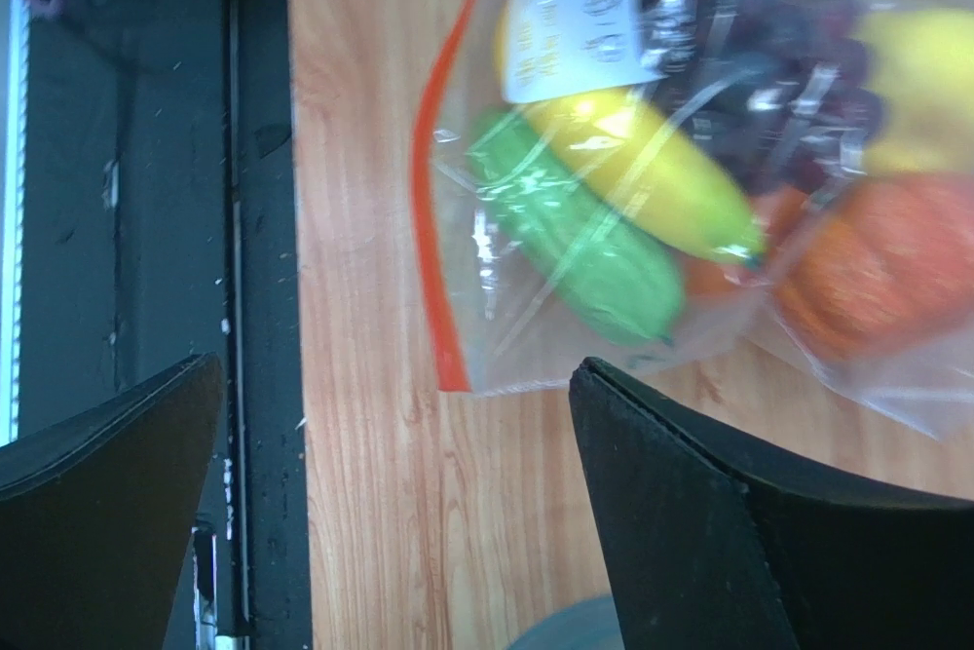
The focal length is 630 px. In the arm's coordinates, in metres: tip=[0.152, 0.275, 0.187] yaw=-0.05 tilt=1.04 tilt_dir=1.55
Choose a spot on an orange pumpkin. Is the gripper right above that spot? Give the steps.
Orange pumpkin: pixel (915, 256)
Going straight down, the gripper lands at: (414, 383)
Gap right in the image ≈ 0.177 m
Gap up in the image ≈ 0.041 m
Image right, in the arm's axes = (cos(yaw), sin(yaw)) = (cos(-0.05), sin(-0.05)) = (0.999, -0.050)
Image up, in the arm's axes = (-sin(yaw), cos(yaw)) = (0.050, 0.999)
Move = gap right × image right + gap up × image up = 0.177 × (0.999, -0.050) + 0.041 × (0.050, 0.999) = (0.179, 0.032) m
New position = tip + move = (0.152, 0.275) + (0.179, 0.032) = (0.331, 0.307) m
Distance to move = √(0.179² + 0.032²) = 0.182 m
Lined up (within 0.02 m)? 0.182 ≥ 0.02, so no
